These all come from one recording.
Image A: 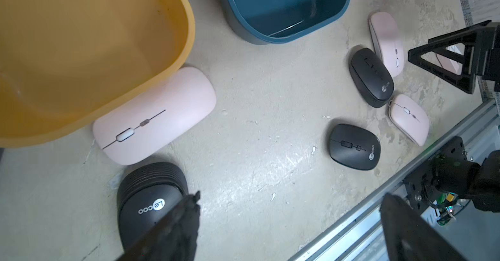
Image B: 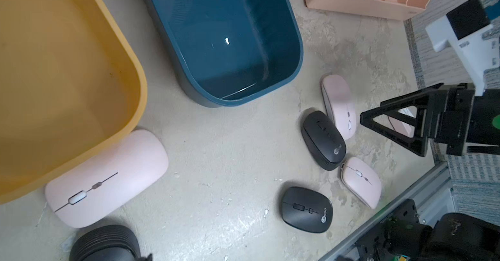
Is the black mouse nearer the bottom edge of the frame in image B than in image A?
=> Yes.
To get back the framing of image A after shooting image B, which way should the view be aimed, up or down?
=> Down.
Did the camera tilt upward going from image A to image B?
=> Yes.
